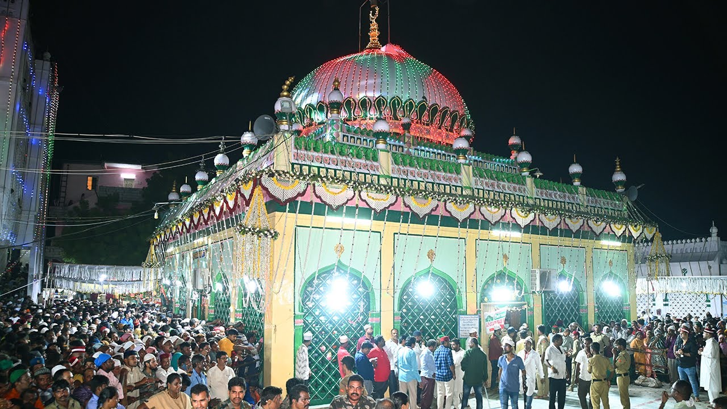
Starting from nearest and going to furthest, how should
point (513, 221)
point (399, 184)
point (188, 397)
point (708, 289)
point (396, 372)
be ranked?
point (188, 397), point (396, 372), point (399, 184), point (513, 221), point (708, 289)

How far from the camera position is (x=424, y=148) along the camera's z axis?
15.4 m

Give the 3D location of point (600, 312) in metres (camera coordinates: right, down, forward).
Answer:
(7.65, 3.50, 16.97)

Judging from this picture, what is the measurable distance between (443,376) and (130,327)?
30.6 feet

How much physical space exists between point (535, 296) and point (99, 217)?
20031 mm

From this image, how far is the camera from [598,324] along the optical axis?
53.7 ft

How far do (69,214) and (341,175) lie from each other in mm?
26203

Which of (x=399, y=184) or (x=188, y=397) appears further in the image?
(x=399, y=184)

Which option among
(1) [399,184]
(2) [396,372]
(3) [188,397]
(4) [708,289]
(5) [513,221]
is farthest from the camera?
(4) [708,289]

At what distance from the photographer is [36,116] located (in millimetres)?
24609

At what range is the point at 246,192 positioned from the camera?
12031 mm

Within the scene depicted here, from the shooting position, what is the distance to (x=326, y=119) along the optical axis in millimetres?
15648

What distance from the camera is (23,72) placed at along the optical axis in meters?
20.5

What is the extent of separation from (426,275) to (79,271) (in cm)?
1978

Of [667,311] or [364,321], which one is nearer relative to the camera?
[364,321]

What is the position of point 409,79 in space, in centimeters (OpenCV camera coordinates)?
(147, -399, 1670)

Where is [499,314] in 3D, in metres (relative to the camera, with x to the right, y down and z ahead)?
(3.78, 3.07, 14.59)

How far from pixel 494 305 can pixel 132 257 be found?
70.2 feet

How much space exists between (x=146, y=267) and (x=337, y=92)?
49.4ft

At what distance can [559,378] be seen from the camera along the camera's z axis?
388 inches

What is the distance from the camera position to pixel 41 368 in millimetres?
6578

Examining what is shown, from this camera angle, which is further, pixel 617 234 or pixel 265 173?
pixel 617 234

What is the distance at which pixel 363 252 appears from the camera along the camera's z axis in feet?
41.7
